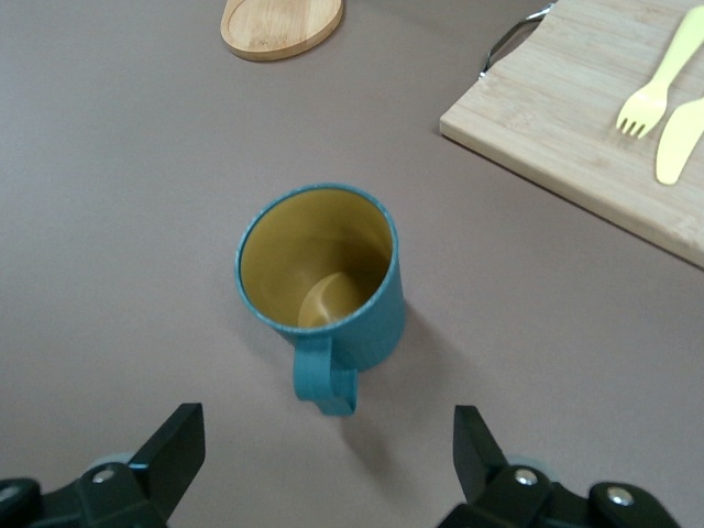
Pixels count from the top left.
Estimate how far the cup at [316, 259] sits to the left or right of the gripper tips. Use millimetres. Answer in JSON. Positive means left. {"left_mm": 16}
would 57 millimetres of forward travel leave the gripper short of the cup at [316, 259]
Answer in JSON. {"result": true}
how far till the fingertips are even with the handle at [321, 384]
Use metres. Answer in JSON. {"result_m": 0.034}
